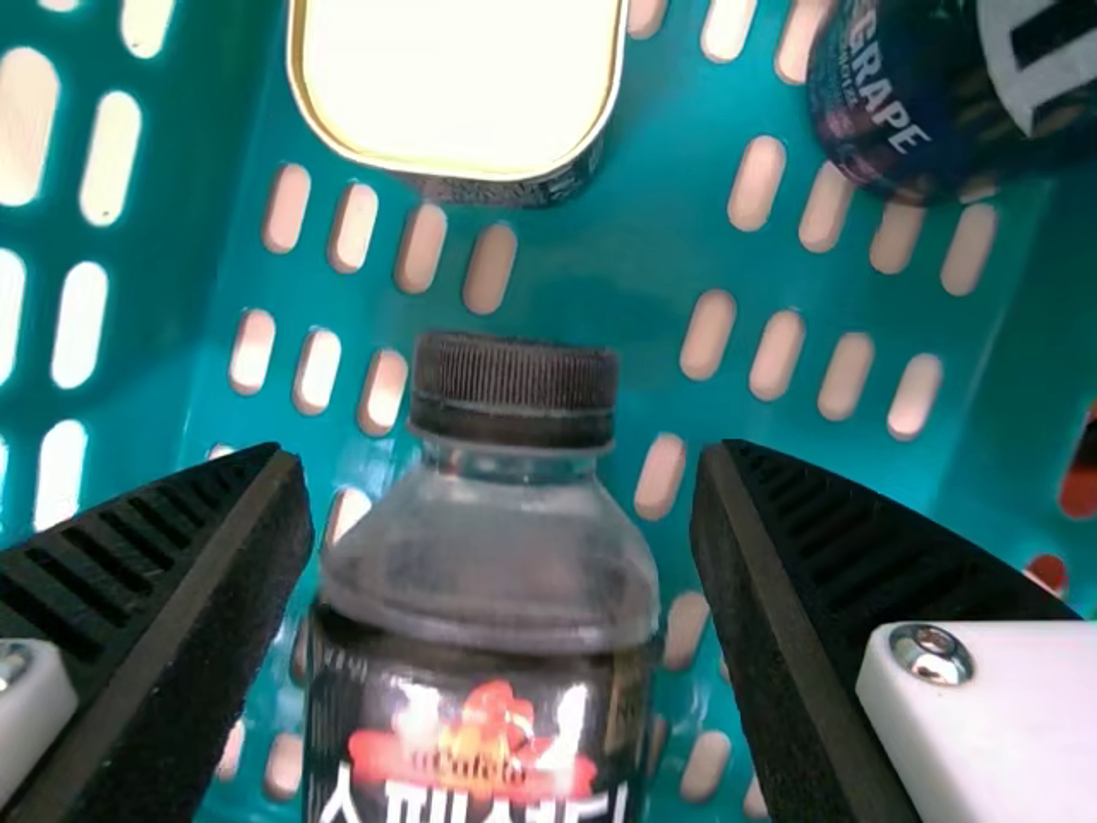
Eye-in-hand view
Q: What would a ruler say the cap is, lengthwise?
A: approx. 37 mm
Q: Is the breadth of the cap smaller than 30 mm?
A: yep
Q: Please tell me the depth of the flat tin as seen from the camera.
A: approx. 112 mm
Q: Tell me the distance between the camera and the coffee bottle.
A: approx. 109 mm
Q: What's the depth of the cap in this frame?
A: approx. 112 mm
